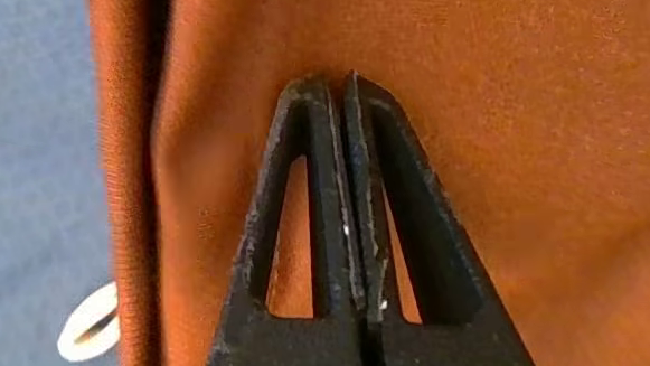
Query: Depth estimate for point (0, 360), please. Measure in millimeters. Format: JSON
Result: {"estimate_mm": 213}
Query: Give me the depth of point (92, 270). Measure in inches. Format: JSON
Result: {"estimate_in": 8.0}
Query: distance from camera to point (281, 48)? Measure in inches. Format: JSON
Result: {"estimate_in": 5.4}
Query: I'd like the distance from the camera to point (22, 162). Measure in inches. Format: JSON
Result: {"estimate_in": 8.3}
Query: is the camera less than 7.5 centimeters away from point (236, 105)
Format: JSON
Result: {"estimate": false}
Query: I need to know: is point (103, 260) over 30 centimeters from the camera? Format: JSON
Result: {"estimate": false}
